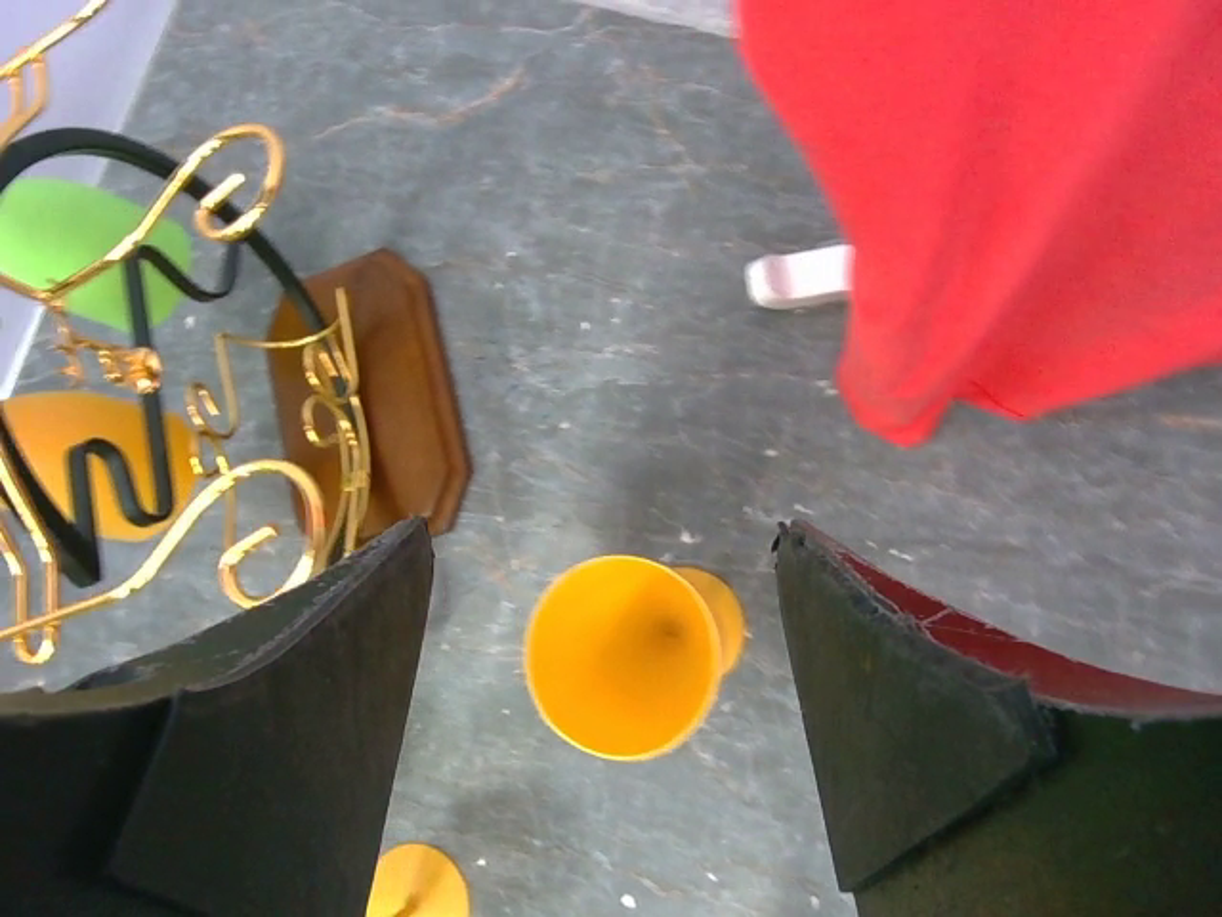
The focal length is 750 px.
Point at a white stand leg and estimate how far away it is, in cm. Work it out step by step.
Location: (804, 277)
Edges: (797, 253), (806, 305)
Size in pixels = sqrt((806 - 797)^2 + (305 - 253)^2) = 53 px
True size: about 3.3 cm
Distance = focal length * true size / size in pixels = 750 * 3.3 / 53 = 46.7 cm
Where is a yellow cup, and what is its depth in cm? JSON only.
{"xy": [634, 639], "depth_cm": 40.9}
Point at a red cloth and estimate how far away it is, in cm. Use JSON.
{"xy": [1016, 153], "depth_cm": 18.1}
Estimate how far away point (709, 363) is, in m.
0.486
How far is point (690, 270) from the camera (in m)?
0.497
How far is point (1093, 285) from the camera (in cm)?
27.3
